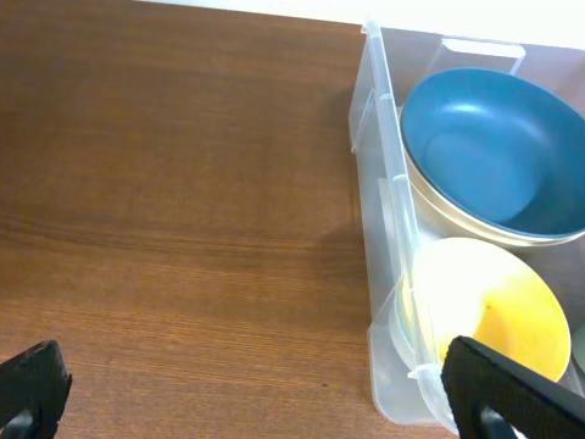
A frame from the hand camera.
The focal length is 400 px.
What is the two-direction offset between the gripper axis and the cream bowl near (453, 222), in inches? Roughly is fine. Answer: 7 inches to the right, 3 inches down.
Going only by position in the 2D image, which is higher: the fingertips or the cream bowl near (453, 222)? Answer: The cream bowl near (453, 222).
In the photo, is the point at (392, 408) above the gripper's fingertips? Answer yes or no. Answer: No.
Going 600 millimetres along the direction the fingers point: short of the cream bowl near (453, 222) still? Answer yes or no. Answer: No.
